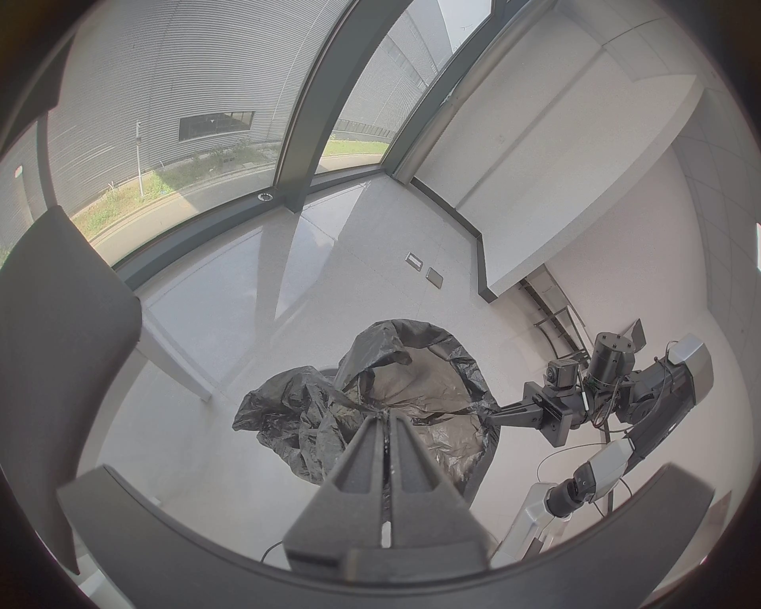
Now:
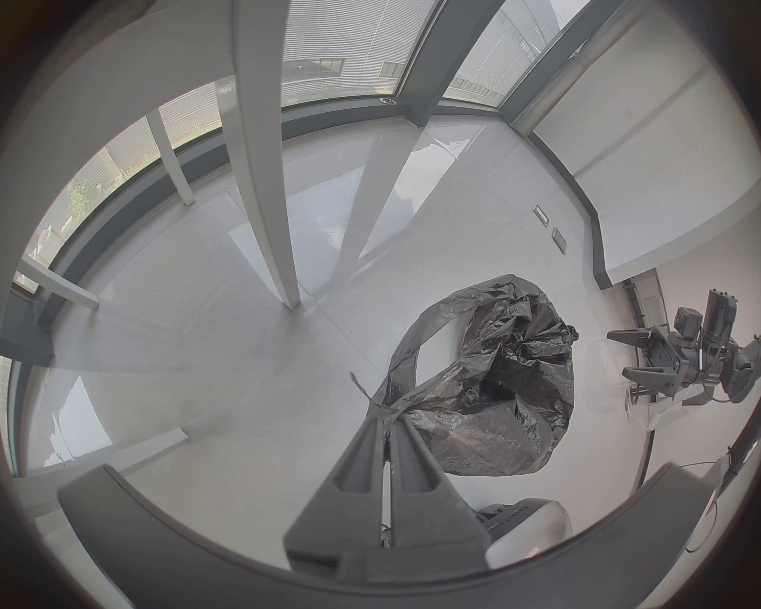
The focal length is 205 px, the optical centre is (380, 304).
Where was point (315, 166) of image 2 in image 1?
[207, 279]
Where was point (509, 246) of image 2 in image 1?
[379, 304]
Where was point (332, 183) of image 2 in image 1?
[221, 293]
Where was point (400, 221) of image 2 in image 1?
[276, 314]
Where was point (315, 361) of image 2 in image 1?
[231, 434]
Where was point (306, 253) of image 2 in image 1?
[209, 357]
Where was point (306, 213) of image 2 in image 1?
[204, 325]
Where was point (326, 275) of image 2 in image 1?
[226, 372]
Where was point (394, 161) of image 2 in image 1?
[271, 258]
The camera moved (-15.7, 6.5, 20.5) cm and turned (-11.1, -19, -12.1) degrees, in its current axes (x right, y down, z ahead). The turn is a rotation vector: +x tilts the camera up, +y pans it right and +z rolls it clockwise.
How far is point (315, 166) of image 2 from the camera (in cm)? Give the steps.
Match in image 1: (207, 279)
Lens distortion: too large to triangulate
Depth ≈ 47.5 cm
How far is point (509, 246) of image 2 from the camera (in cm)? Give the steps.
Match in image 1: (379, 304)
Lens distortion: too large to triangulate
Depth ≈ 64.7 cm
